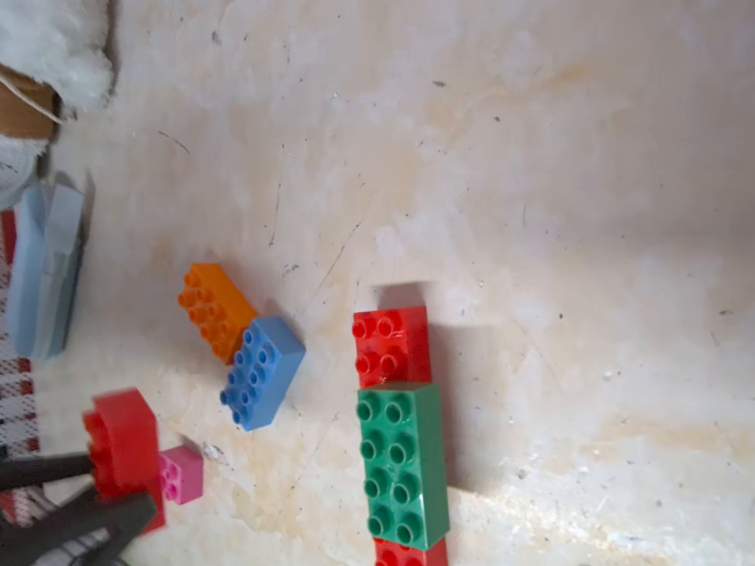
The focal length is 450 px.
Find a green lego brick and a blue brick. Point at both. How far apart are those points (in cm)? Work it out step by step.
Green lego brick: pixel (400, 408), depth ≈ 18.6 cm
Blue brick: pixel (271, 352), depth ≈ 26.5 cm
Gap across the image ≈ 8.0 cm
Depth gap = 26.5 - 18.6 = 7.9 cm
Straight-line distance = sqrt(gap across the image^2 + depth gap^2) = sqrt(8.0^2 + 7.9^2) = 11.2 cm
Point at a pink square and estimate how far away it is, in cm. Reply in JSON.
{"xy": [183, 461], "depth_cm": 35.4}
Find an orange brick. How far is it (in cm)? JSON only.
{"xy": [213, 302], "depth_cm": 29.5}
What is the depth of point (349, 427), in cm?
26.2
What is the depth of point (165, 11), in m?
0.324
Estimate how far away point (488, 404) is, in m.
0.209
